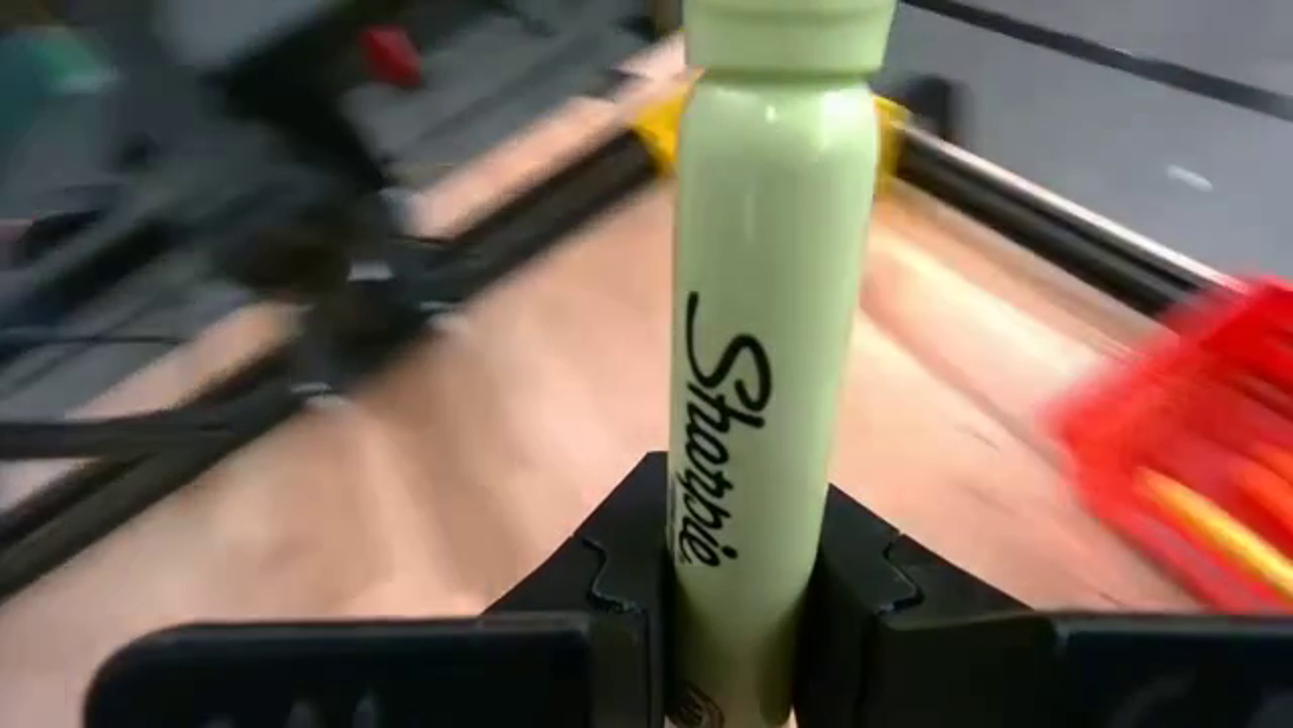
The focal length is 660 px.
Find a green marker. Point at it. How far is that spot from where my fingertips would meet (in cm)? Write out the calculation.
Where the fingertips would meet: at (721, 475), depth ≈ 10.9 cm
Green marker: at (778, 134), depth ≈ 5.1 cm
Ahead = object depth − fingertip depth = 5.1 − 10.9 = -5.8 cm
Right of the fingertips ≈ -0.1 cm
Down from the fingertips ≈ -3.6 cm
Total distance = √(ahead² + right² + down²) = √((-5.8)² + (-0.1)² + (-3.6)²) = 6.8 cm
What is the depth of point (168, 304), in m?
0.69
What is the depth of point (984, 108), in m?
1.71
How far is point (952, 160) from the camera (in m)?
0.41
